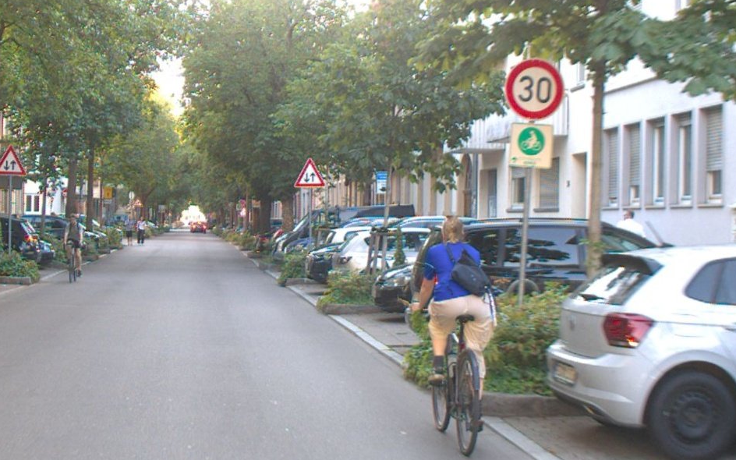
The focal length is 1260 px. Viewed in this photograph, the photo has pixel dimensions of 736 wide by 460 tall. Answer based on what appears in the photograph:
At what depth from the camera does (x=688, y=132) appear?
25.2m

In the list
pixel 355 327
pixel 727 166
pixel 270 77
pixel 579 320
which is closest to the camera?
pixel 579 320

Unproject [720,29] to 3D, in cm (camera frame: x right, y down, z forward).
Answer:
(312, -170, 1148)

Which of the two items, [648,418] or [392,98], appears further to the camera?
[392,98]

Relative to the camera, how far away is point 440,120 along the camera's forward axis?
2502 cm

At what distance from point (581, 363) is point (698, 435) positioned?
0.95 metres

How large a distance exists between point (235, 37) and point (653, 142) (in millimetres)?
21382

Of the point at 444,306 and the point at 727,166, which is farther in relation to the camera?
the point at 727,166

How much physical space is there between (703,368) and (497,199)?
29800mm

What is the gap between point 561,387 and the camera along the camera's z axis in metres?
9.80

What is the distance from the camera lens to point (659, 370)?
28.8 feet

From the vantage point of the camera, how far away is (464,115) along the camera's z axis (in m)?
24.1

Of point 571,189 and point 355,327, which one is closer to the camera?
point 355,327

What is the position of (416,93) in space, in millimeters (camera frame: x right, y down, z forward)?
(888, -2400, 23365)

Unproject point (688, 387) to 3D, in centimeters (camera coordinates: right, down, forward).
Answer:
(217, 102, 880)

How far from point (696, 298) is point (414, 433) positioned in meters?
2.42

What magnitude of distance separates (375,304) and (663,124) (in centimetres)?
742

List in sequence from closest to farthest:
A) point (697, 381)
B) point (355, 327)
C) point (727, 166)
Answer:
point (697, 381)
point (355, 327)
point (727, 166)

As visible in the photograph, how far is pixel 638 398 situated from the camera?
8794 mm

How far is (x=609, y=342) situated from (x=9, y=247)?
28.1 metres

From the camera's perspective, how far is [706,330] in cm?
887

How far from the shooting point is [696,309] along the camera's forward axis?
892cm

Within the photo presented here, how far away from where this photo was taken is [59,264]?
40070 mm
